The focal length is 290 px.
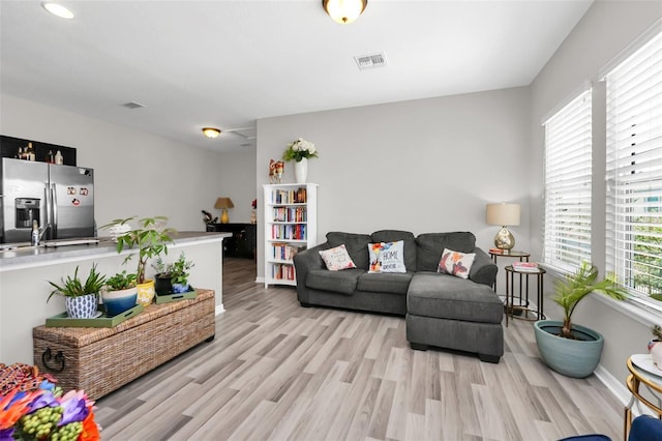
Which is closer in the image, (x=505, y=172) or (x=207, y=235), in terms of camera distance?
(x=207, y=235)

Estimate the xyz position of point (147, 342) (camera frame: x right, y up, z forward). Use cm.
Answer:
(-129, -86, 202)

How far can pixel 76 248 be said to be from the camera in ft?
6.44

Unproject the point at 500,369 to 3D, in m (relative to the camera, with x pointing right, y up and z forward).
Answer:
(1.28, -1.12, 2.18)

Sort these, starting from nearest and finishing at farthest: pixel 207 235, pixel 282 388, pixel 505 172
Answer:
pixel 282 388
pixel 207 235
pixel 505 172

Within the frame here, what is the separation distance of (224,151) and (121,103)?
130 inches

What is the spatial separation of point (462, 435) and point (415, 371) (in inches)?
24.9

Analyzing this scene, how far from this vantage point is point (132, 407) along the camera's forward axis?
1.73 meters

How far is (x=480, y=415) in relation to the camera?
5.45ft

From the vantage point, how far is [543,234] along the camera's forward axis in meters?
3.21

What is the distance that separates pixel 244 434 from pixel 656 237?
2.56 meters

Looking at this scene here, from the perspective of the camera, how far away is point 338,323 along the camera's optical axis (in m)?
3.08

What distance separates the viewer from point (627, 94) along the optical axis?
1.87 meters

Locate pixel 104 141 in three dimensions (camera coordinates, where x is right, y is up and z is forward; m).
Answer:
(-3.81, 1.33, 4.84)

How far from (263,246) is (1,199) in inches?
123

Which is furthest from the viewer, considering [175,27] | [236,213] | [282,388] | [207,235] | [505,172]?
[236,213]

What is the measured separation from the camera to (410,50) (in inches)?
109

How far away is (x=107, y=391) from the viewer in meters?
1.77

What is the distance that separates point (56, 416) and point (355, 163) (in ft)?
13.4

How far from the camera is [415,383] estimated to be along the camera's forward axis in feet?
6.51

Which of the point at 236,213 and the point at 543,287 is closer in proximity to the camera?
the point at 543,287

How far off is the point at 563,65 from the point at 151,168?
648 centimetres

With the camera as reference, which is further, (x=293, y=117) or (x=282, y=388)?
(x=293, y=117)
